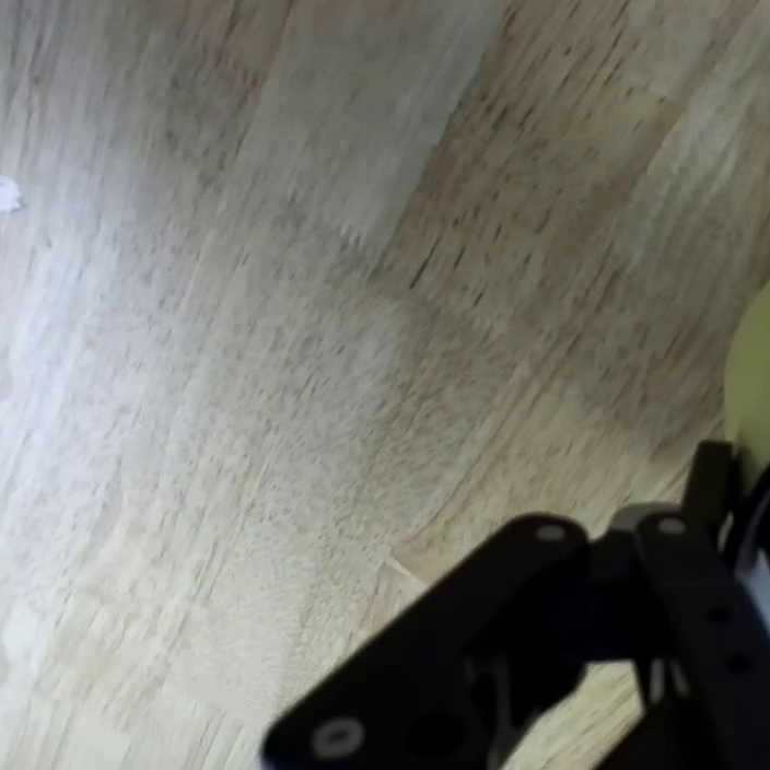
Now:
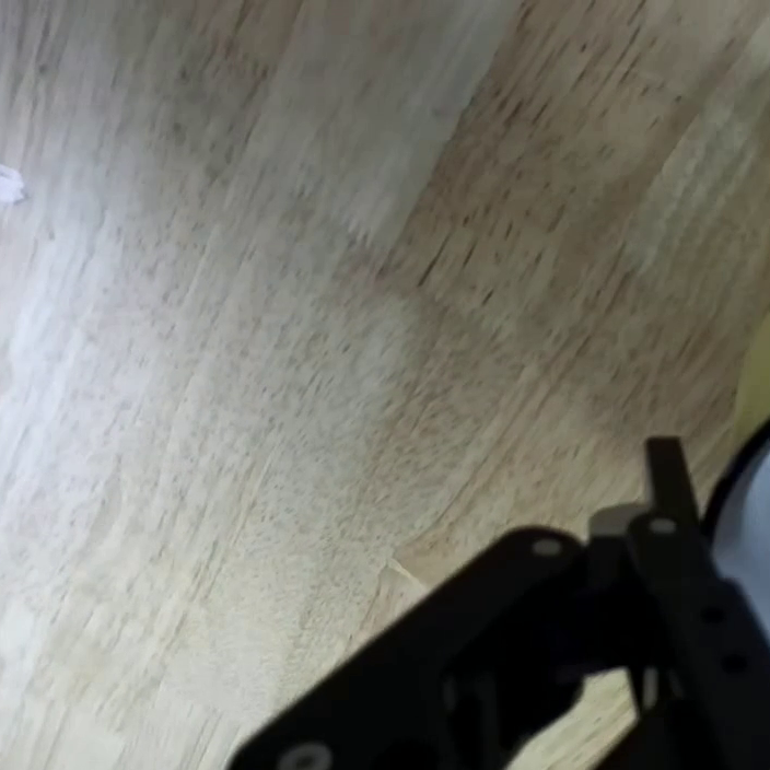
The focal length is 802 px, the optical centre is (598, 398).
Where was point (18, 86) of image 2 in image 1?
[12, 97]
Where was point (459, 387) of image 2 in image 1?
[453, 387]
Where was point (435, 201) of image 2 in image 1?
[425, 204]
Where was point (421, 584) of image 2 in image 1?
[420, 581]
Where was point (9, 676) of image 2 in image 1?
[15, 678]
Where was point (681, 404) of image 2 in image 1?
[671, 401]
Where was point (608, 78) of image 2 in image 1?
[592, 81]
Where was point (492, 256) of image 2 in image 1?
[482, 257]
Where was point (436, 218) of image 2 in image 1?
[427, 221]
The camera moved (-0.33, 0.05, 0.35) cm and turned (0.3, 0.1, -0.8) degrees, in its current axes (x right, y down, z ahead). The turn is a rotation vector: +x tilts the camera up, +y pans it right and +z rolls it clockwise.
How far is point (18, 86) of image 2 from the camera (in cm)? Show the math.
In image 1: (12, 97)
Lens distortion: small
Corrected for the turn = (12, 97) rotated by (-0.3, -0.1, 0.8) degrees = (15, 93)
Parallax in y = 93 - 86 = 7 px, too small to triangulate
Depth by eye ≈ 24.0 cm
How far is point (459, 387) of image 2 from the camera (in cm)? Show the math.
In image 1: (453, 387)
Lens distortion: small
Corrected for the turn = (453, 387) rotated by (-0.3, -0.1, 0.8) degrees = (452, 389)
Parallax in x = 452 - 459 = -7 px, too small to triangulate
Depth by eye ≈ 25.0 cm
